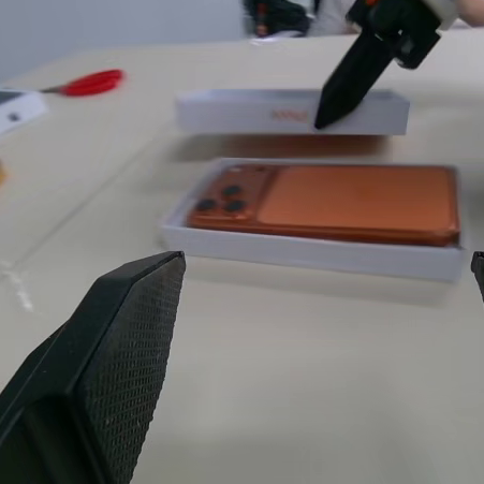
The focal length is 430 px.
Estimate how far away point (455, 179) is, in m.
0.25
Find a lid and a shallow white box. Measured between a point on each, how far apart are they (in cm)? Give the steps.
Lid: pixel (290, 111), depth ≈ 32.1 cm
Shallow white box: pixel (311, 253), depth ≈ 22.9 cm
Gap in the image plane ≈ 10.3 cm
Depth gap = 32.1 - 22.9 = 9.2 cm
Total distance = sqrt(gap in the image plane^2 + depth gap^2) = sqrt(10.3^2 + 9.2^2) = 13.8 cm
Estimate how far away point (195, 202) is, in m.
0.26
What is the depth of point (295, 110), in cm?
32.0
